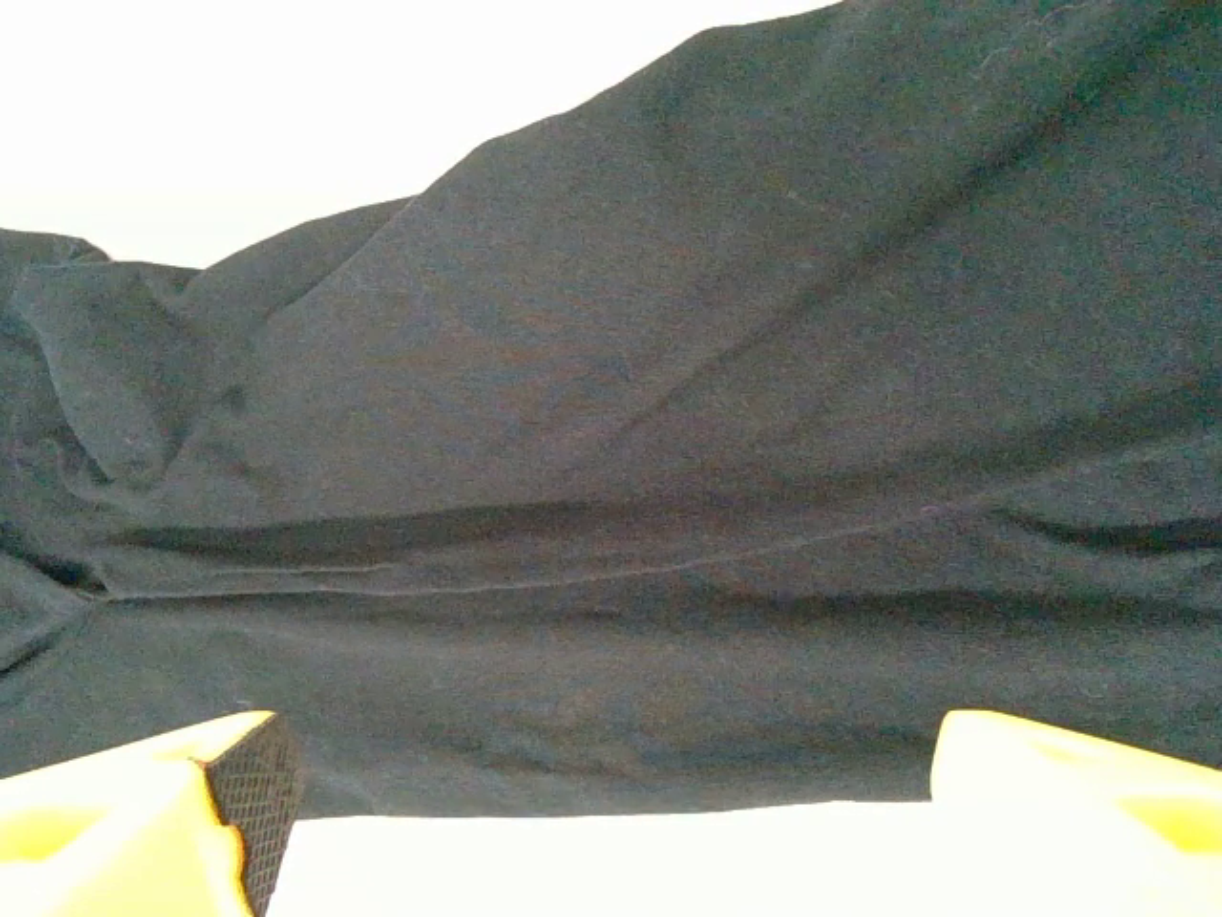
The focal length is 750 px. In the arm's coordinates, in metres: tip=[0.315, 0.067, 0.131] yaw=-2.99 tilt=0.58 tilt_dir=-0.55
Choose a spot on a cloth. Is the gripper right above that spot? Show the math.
Cloth: at (757, 425)
Spot straight below the gripper: (814, 561)
Gap right in the image ≈ -0.016 m
Gap up in the image ≈ 0.037 m
Image right, in the arm's axes = (cos(yaw), sin(yaw)) = (cos(-2.99), sin(-2.99)) = (-0.989, -0.151)
Image up, in the arm's axes = (-sin(yaw), cos(yaw)) = (0.151, -0.989)
Move = gap right × image right + gap up × image up = -0.016 × (-0.989, -0.151) + 0.037 × (0.151, -0.989) = (0.021, -0.034) m
Target = tip + move = (0.315, 0.067) + (0.021, -0.034) = (0.336, 0.033) m
Length of the move = √(0.021² + (-0.034)²) = 0.040 m
Lined up (within 0.02 m)? 0.040 ≥ 0.02, so no
